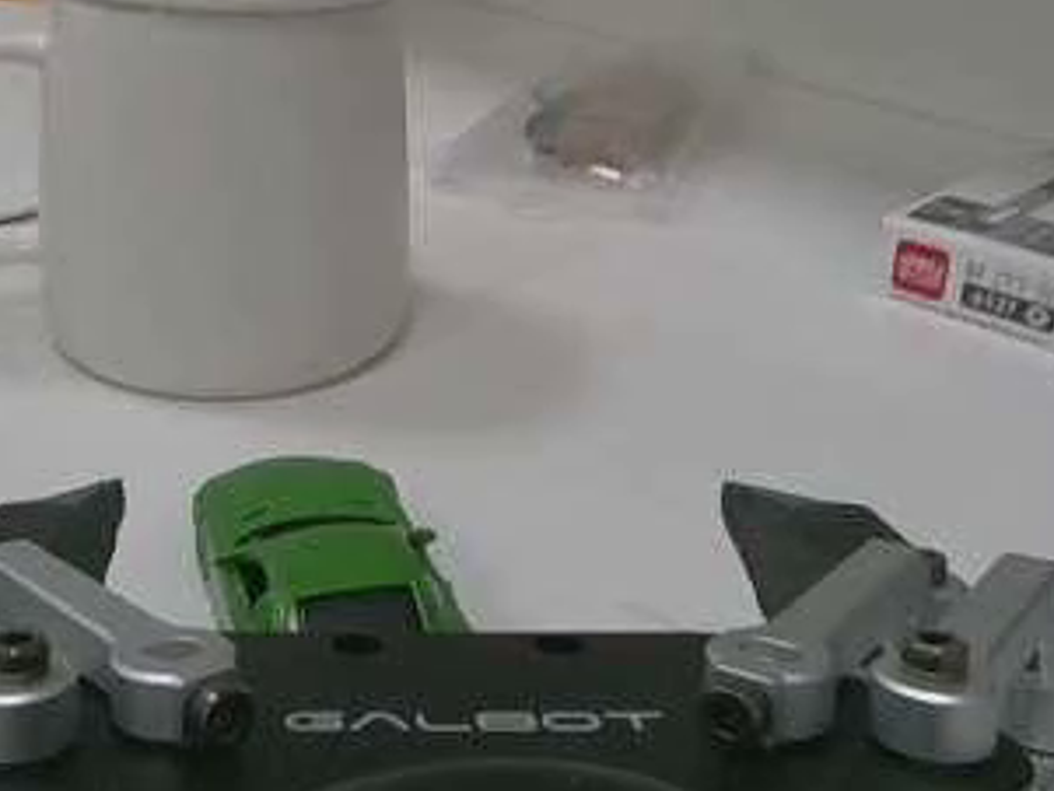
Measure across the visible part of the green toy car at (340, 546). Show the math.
Actual size ≈ 3.7 cm
Edges: (197, 546), (425, 546)
Size in the image = 425 − 197 = 228 px
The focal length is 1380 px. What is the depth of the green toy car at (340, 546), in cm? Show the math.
Distance from the camera = focal length × actual size / size in the image = 1380 × 3.7 / 228 = 22.4 cm
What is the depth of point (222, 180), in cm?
30.0
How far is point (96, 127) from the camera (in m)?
0.303
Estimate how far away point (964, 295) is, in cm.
36.2
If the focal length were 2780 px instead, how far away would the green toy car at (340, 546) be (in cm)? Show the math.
Distance from the camera = focal length × actual size / size in the image = 2780 × 3.7 / 228 = 45.1 cm
